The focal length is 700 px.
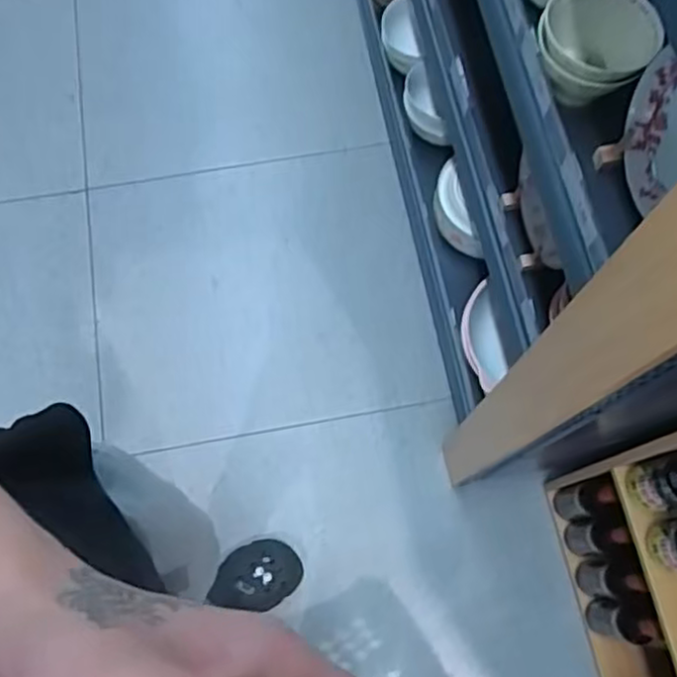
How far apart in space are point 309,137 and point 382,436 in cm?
71.3

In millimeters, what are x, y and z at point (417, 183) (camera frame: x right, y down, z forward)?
(163, -321, 1437)

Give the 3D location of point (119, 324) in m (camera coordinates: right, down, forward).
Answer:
(-0.469, -0.031, 1.503)

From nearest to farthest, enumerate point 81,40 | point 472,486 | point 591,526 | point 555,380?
point 555,380 → point 591,526 → point 472,486 → point 81,40

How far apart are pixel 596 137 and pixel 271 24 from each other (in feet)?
3.816

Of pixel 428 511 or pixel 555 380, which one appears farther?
pixel 428 511

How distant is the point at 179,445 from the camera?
54.67 inches

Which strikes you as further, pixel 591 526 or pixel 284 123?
pixel 284 123

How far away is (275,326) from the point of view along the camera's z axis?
1525 mm

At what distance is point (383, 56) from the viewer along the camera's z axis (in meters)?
1.456

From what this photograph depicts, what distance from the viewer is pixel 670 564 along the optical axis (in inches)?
36.76

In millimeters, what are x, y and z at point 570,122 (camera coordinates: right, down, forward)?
(285, -266, 846)

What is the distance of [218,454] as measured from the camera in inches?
55.10

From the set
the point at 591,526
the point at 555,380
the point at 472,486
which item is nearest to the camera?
the point at 555,380

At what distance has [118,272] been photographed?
5.044 ft

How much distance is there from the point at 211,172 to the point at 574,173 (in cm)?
104.0

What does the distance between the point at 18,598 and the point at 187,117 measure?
1580 millimetres

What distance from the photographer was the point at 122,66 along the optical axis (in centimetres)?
170.4

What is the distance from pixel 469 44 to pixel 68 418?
96.1 centimetres

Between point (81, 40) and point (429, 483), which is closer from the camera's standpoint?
point (429, 483)

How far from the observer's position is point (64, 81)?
1698 millimetres

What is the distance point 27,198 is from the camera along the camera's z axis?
5.191 feet

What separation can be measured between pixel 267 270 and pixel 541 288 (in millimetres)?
714
